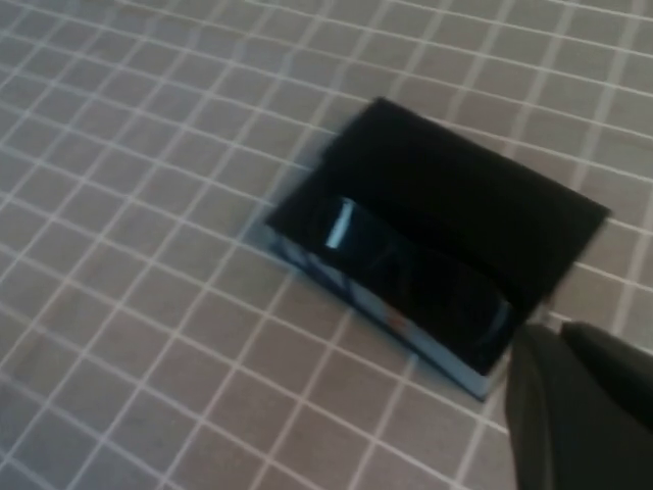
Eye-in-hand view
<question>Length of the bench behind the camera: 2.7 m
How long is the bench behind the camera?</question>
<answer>The bench behind the camera is 2.7 m long.</answer>
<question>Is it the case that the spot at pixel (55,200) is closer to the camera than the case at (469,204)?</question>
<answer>No</answer>
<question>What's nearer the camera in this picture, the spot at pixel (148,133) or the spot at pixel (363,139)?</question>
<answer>spot at pixel (363,139)</answer>
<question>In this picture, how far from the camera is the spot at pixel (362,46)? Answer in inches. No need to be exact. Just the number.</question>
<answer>20</answer>
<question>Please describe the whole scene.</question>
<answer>A dark, box-like object with a glossy front section sits at an angle on a surface of greyish tiles with pale lines between them. Part of a dark gripper shows at the lower right, close to the object. The picture is dim and a little soft.</answer>
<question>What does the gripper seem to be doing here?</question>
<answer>Approaching a dark box-like object</answer>
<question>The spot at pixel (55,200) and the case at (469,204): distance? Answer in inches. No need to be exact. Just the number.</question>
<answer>12</answer>
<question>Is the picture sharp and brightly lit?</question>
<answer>No, it is rather dim and somewhat blurry.</answer>
